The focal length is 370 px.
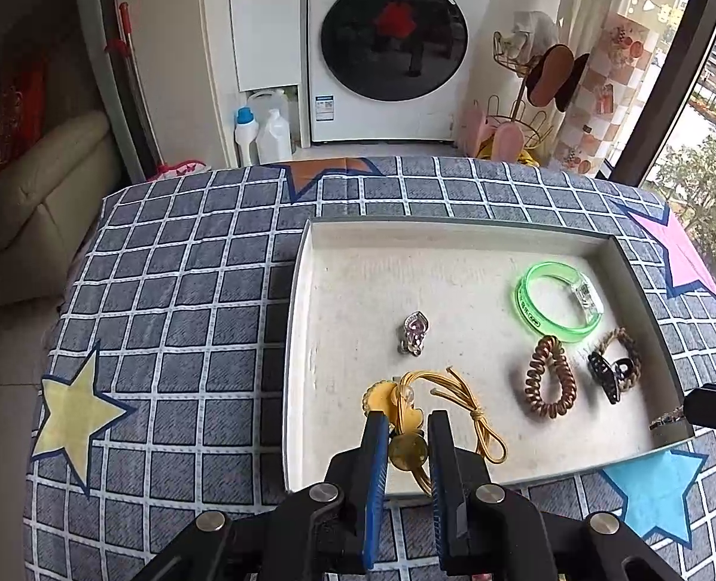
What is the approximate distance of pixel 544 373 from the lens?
24.3 cm

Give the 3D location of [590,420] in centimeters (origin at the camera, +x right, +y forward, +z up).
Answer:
(16.7, 21.8, -9.3)

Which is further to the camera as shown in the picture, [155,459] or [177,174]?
[177,174]

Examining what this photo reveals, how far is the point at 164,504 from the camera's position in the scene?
19.3 centimetres

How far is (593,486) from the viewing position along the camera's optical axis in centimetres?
19.1

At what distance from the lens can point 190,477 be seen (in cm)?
20.6

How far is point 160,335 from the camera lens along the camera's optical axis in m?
0.273

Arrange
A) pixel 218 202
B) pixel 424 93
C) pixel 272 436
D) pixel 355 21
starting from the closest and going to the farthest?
pixel 272 436 → pixel 218 202 → pixel 355 21 → pixel 424 93

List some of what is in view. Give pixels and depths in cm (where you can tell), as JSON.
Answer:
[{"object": "yellow band", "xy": [441, 403]}, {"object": "tray", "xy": [293, 338], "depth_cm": 23.8}]

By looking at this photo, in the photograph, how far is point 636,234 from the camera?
34.9 cm

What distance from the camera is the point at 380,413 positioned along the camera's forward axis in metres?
0.113

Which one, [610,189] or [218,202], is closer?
[218,202]

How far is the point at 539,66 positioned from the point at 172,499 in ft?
4.248

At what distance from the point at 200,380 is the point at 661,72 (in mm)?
1327

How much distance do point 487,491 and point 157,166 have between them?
1.201m

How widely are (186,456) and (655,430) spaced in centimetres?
35.6

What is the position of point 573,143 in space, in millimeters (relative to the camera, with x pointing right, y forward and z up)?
(618, 903, 459)

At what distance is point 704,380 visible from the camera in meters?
0.227
